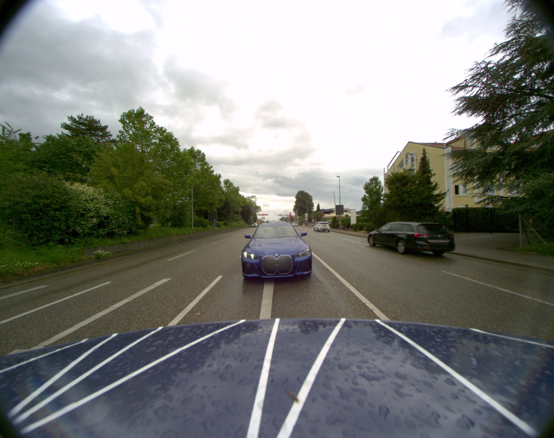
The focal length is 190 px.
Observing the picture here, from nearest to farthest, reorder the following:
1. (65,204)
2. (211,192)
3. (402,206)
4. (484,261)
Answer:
(484,261) → (65,204) → (402,206) → (211,192)

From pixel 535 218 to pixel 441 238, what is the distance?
6.10 m

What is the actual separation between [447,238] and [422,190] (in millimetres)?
11462

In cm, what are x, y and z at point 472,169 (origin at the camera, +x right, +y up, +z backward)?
(999, 266, -997)

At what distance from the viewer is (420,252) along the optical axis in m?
7.58

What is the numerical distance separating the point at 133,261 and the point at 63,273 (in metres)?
2.35

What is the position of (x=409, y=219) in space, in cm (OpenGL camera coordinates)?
(1123, 10, -1662)

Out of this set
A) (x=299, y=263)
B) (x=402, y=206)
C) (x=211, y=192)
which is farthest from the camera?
(x=211, y=192)

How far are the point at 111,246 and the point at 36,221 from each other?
3059 millimetres

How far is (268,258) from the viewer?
15.3 feet

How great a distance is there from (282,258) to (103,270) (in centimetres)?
775

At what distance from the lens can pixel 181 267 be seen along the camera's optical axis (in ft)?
25.2

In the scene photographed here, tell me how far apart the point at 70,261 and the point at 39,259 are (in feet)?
2.72

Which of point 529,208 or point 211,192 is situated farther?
point 211,192

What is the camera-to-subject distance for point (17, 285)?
20.1 feet

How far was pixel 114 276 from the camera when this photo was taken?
670 cm

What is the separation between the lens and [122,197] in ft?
38.2

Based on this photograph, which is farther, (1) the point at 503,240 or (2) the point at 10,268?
(1) the point at 503,240

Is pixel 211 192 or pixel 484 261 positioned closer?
pixel 484 261

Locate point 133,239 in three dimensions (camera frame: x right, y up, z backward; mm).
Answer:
(-9002, -1141, -12121)

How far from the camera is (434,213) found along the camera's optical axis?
55.5 ft

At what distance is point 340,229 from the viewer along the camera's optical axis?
31274 millimetres

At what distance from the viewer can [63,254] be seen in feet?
26.6
